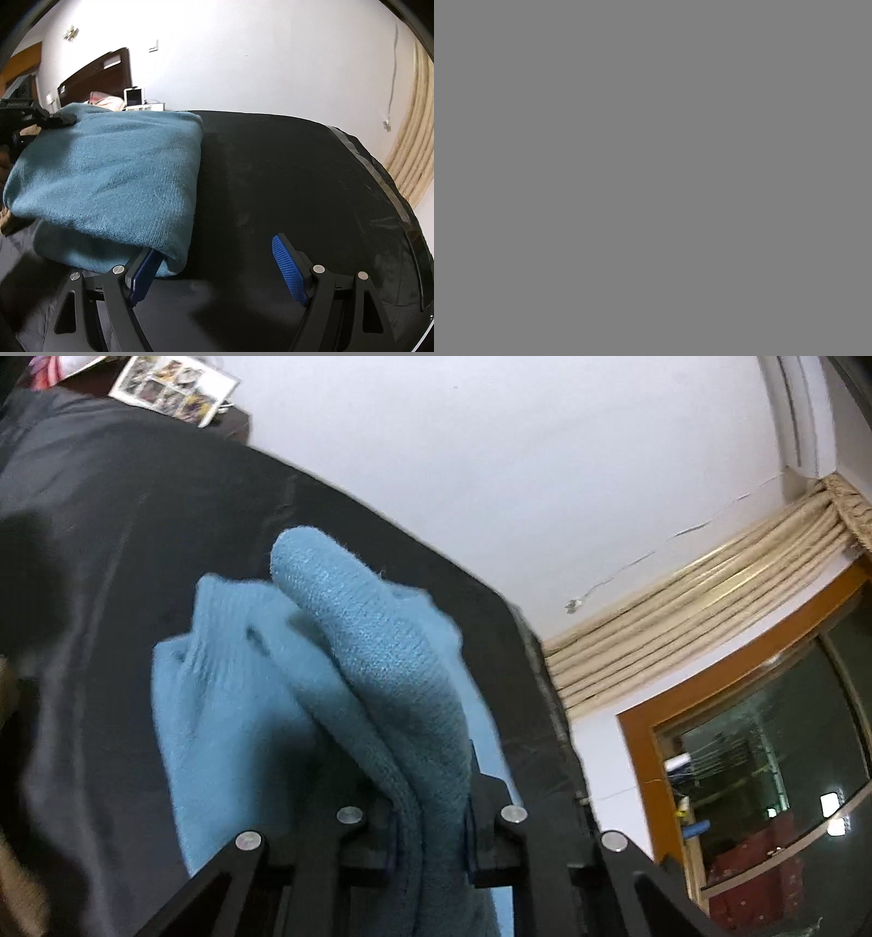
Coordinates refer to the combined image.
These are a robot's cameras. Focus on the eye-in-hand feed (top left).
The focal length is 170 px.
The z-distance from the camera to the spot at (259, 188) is 22 cm.
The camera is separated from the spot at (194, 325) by 10 cm.
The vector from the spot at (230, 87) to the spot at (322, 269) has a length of 101 cm.
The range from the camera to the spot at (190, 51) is 74 cm.
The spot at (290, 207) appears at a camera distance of 20 cm.
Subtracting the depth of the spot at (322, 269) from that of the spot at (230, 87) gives 78 cm.
